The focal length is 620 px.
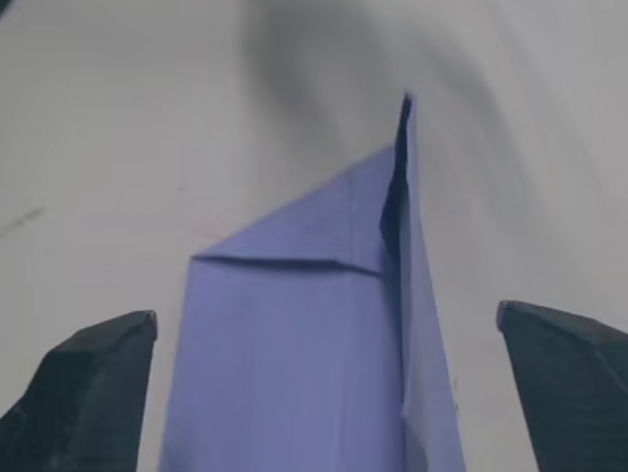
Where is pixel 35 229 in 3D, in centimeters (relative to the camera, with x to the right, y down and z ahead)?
(-8.2, -0.2, 17.7)

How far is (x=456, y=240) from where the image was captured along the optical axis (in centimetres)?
20.3

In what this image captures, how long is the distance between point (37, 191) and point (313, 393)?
0.347ft

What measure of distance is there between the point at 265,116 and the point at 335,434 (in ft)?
0.410

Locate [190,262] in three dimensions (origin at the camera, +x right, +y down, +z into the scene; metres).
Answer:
(-0.036, 0.008, 0.175)

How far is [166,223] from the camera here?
7.33 inches

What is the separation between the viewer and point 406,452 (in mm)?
149

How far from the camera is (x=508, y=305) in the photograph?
0.101 m

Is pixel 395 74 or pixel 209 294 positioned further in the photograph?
pixel 395 74

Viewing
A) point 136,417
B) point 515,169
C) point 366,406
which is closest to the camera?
point 136,417

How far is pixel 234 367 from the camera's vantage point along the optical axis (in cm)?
15.6

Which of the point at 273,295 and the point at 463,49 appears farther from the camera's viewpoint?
the point at 463,49

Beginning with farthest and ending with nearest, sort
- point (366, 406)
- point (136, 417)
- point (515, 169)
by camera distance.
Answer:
point (515, 169) > point (366, 406) > point (136, 417)

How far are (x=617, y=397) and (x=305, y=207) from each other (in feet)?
0.437

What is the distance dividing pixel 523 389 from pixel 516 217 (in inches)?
5.07

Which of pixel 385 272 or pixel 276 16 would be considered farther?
pixel 276 16

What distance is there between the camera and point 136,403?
0.298 feet

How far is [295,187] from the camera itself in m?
0.203

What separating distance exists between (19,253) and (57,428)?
4.78 inches

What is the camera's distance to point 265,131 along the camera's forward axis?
22.3 centimetres

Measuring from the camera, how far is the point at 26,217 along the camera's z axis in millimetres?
180

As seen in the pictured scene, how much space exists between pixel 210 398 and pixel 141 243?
55mm

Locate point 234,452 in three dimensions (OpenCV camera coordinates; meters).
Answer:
(-0.019, 0.050, 0.141)
